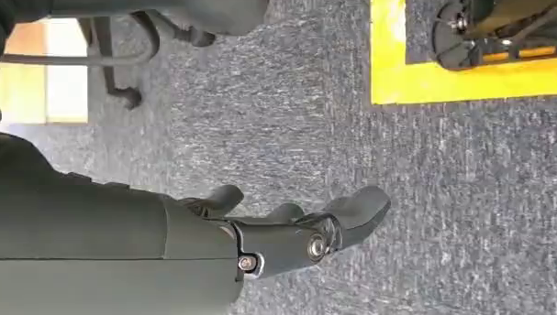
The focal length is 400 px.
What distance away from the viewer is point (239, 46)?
87.4cm

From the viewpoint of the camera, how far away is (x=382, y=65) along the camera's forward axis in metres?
0.647

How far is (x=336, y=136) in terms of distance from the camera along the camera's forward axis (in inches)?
28.16

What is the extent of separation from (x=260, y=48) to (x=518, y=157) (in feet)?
1.730

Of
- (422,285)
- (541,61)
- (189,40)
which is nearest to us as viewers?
(541,61)

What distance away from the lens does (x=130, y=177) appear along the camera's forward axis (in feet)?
4.074

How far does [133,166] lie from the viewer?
122.6 cm

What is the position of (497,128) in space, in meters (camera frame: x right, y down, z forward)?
(0.297, -0.039, 0.534)

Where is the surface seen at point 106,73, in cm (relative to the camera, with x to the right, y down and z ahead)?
(-52.7, -25.8, 121.9)

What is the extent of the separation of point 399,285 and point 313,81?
1.277 ft

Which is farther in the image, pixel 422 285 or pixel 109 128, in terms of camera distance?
pixel 109 128

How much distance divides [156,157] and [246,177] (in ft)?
1.243

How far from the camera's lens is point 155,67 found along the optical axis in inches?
43.58

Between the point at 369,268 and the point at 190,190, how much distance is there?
0.526 metres

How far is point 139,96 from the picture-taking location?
1.171 meters

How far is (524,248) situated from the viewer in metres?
0.520

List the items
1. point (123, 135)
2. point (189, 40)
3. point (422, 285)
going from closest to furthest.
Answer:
point (422, 285), point (189, 40), point (123, 135)

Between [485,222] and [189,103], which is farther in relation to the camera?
[189,103]

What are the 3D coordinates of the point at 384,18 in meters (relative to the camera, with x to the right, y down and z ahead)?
(0.172, -0.225, 0.640)

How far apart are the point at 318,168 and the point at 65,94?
3.606 ft

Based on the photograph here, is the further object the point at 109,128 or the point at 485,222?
the point at 109,128

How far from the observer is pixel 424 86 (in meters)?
0.600

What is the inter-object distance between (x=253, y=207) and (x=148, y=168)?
1.488 ft
